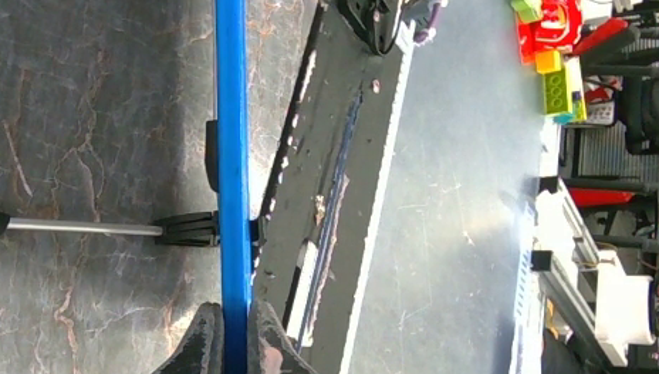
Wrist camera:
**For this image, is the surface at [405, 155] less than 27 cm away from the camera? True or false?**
false

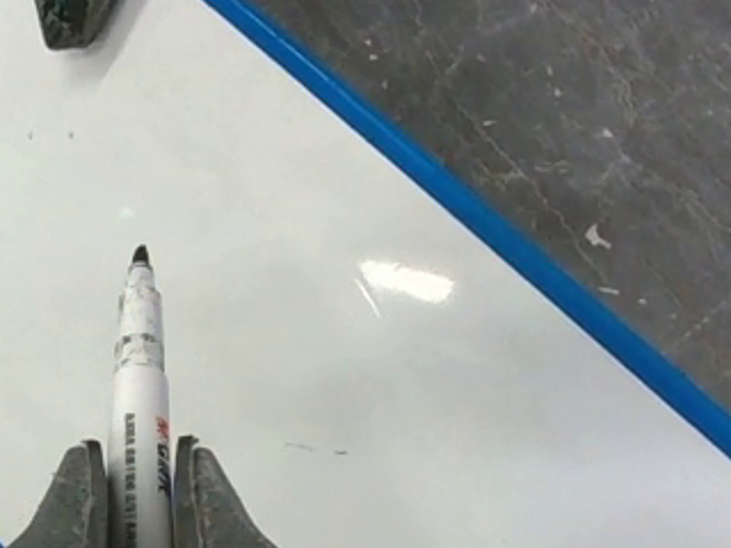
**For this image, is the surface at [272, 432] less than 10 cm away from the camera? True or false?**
false

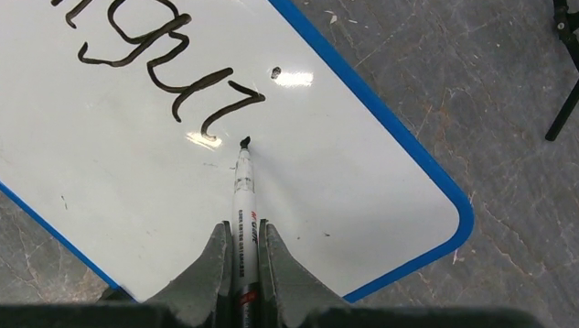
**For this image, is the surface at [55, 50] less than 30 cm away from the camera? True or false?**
true

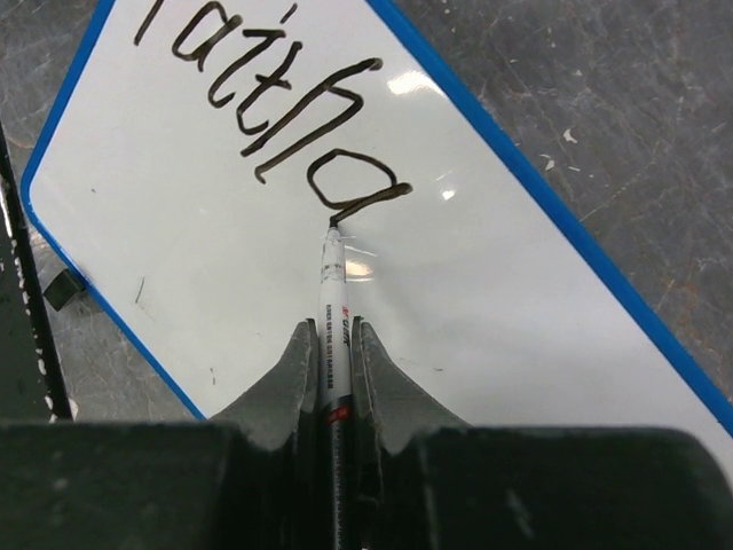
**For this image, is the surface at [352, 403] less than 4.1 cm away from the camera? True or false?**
false

